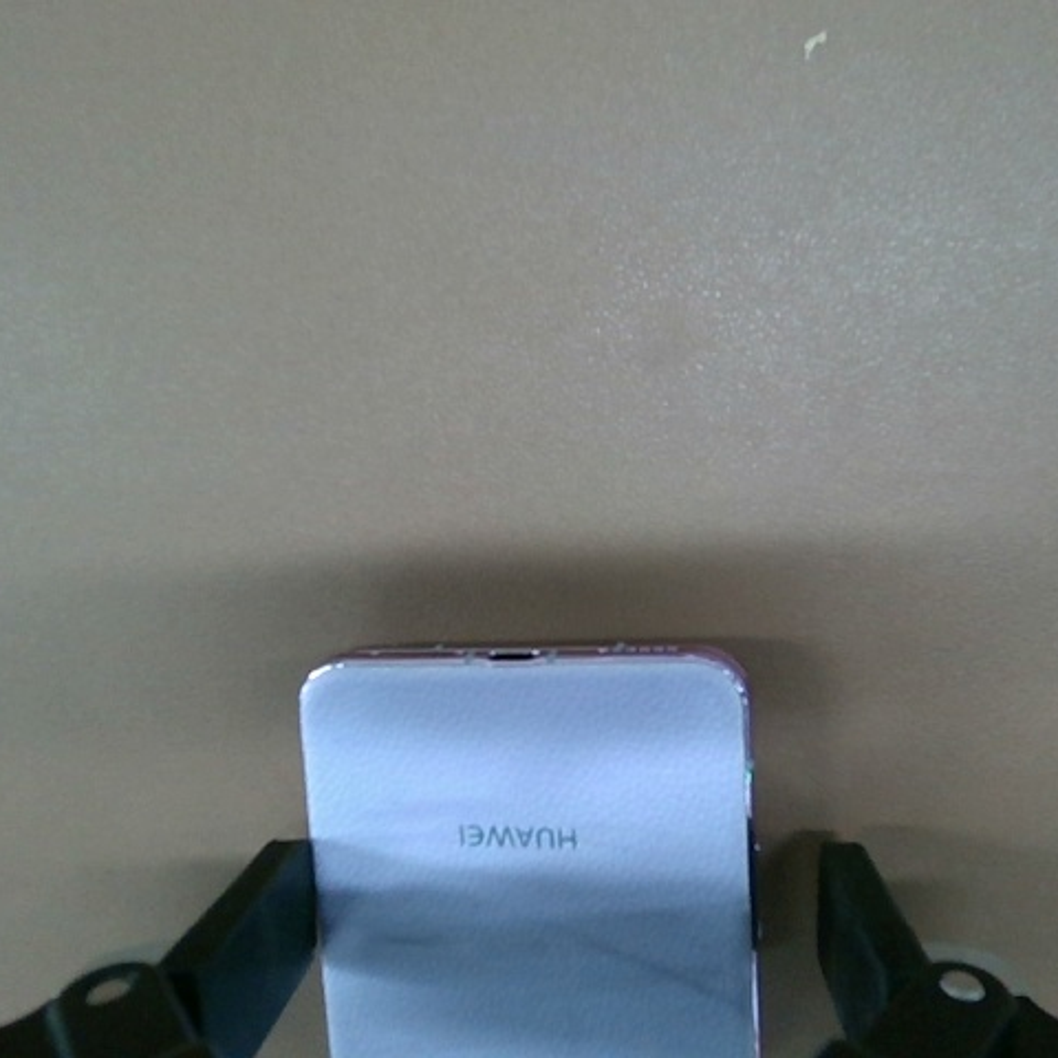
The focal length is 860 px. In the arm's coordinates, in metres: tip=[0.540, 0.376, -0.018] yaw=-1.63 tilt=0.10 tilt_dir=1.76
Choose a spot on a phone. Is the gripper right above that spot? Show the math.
Phone: pixel (530, 814)
Going straight down, the gripper lands at: (568, 861)
Error right in the image ~ 0.000 m
Error up in the image ~ 0.023 m
Image right, in the arm's axes = (cos(yaw), sin(yaw)) = (cos(-1.63), sin(-1.63)) = (-0.059, -0.998)
Image up, in the arm's axes = (-sin(yaw), cos(yaw)) = (0.998, -0.059)
Move = error right * image right + error up * image up = 0.000 * (-0.059, -0.998) + 0.023 * (0.998, -0.059) = (0.023, -0.001) m
Target = tip + move = (0.540, 0.376) + (0.023, -0.001) = (0.563, 0.375) m
Distance to move = sqrt(0.023**2 + (-0.001)**2) = 0.023 m
Lined up (within 0.02 m)? 0.023 >= 0.02, so no
